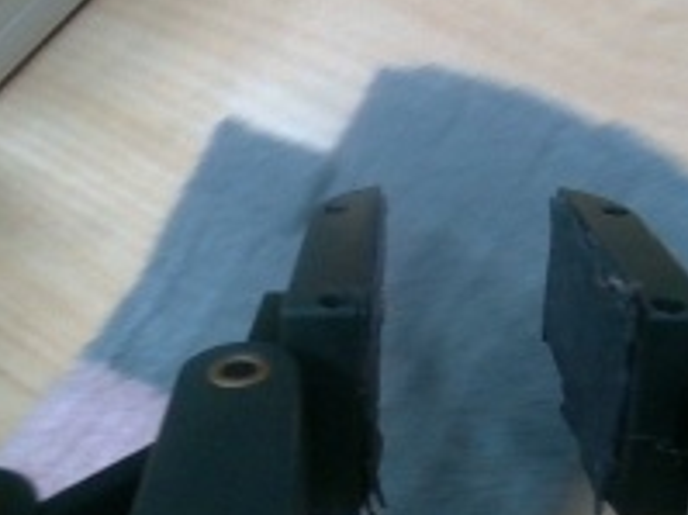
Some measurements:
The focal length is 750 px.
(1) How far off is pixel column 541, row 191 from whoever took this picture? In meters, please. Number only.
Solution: 0.174
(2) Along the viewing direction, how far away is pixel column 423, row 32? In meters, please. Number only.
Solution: 0.211
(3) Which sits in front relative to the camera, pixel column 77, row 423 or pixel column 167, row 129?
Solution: pixel column 77, row 423
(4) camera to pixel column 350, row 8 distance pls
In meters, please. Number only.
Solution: 0.221
